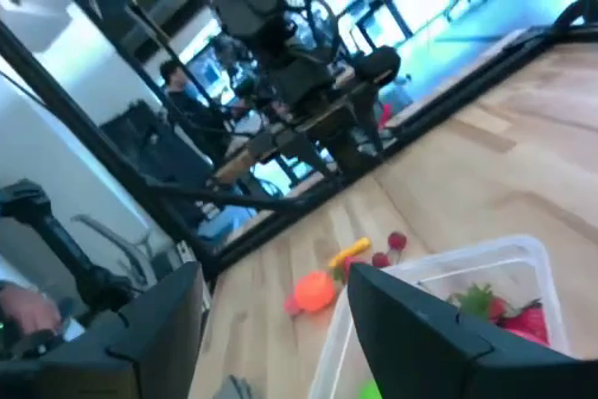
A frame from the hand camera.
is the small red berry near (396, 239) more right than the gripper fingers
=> Yes
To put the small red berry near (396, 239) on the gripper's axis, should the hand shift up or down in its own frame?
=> Down
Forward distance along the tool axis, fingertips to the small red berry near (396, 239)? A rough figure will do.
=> ~13 inches
